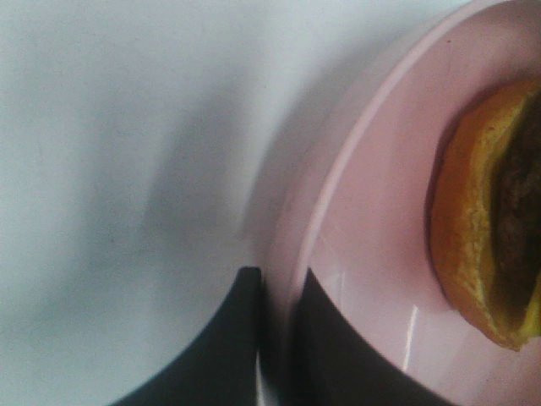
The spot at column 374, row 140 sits 0.133m from the camera.
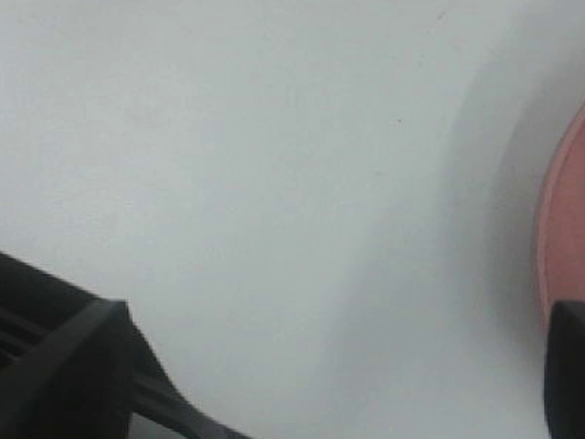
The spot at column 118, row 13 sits 0.296m from the camera.
